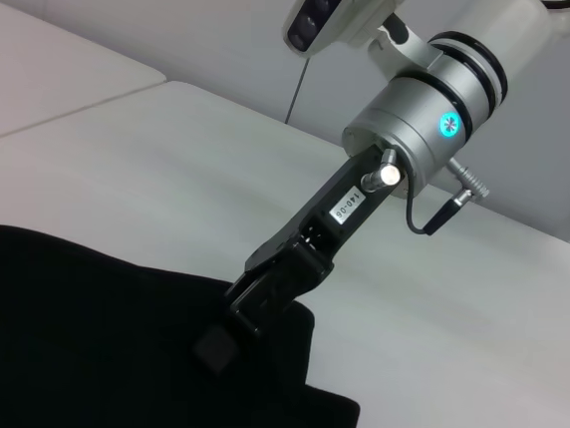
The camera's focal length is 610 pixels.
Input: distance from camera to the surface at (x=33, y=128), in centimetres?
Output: 54.7 centimetres
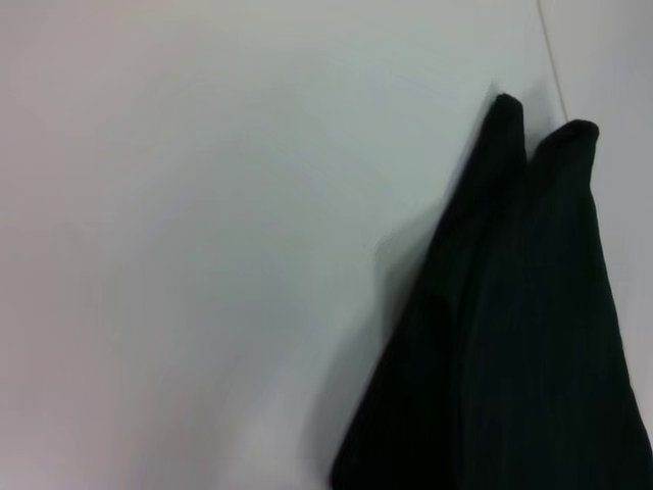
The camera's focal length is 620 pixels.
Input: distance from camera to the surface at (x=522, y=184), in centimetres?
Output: 26.5 centimetres
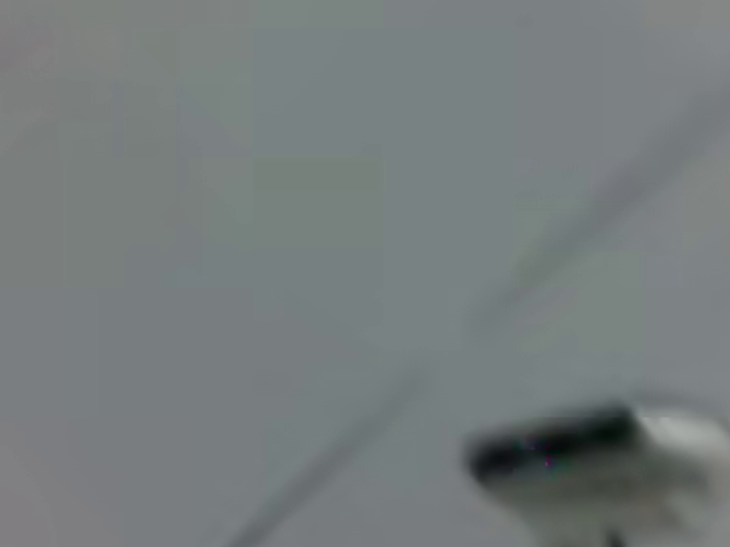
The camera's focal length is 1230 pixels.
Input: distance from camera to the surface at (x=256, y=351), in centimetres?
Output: 76.5 centimetres
